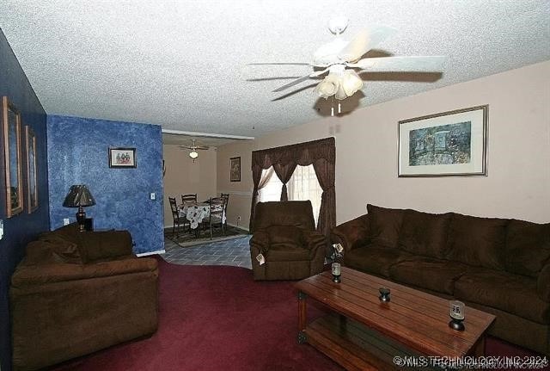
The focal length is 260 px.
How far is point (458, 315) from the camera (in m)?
1.674
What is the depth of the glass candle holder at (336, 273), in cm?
249.4
